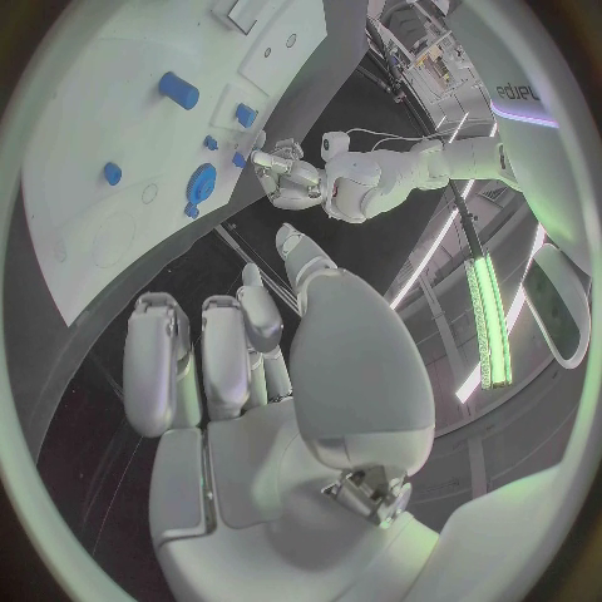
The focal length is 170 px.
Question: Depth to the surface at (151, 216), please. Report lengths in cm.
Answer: 17.0 centimetres.

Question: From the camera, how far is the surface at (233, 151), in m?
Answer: 0.264 metres.

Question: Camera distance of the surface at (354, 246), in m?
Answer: 1.169 metres.

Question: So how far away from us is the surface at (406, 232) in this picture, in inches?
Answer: 44.7 inches.

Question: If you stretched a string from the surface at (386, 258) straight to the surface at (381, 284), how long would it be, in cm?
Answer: 16.8 centimetres.

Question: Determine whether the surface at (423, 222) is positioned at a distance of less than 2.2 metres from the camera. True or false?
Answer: True.

